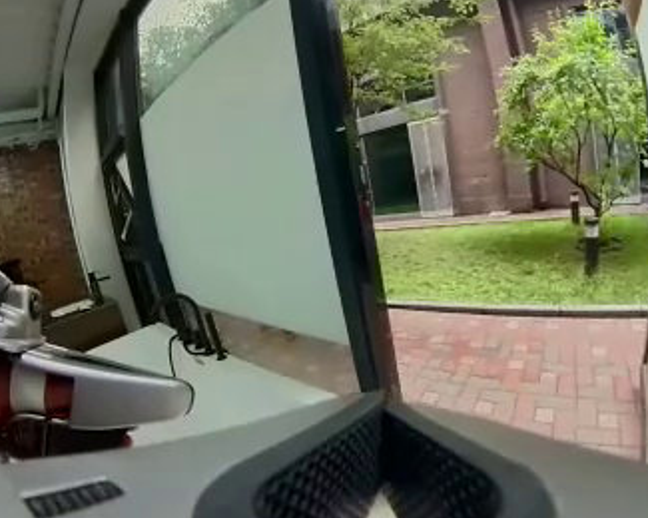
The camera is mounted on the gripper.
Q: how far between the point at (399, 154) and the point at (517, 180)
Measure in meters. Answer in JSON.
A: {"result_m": 3.208}
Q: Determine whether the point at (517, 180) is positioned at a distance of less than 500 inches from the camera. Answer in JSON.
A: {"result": true}
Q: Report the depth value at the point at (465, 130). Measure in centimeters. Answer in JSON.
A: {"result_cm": 614.4}
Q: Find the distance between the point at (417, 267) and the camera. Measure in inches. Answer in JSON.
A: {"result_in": 141.7}
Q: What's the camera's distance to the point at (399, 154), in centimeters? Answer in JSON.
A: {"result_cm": 758.5}
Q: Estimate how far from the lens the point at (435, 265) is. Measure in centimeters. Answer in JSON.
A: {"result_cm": 348.6}
